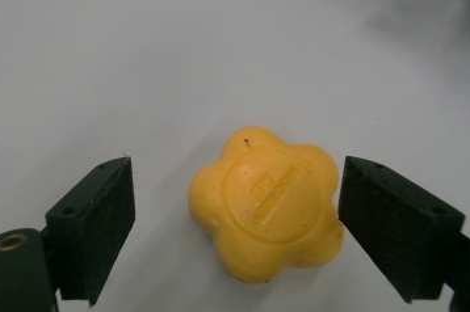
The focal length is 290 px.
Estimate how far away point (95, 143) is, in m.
0.158
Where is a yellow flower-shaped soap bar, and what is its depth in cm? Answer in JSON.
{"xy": [260, 193], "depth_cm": 10.9}
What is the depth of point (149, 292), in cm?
12.9
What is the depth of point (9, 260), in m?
0.058
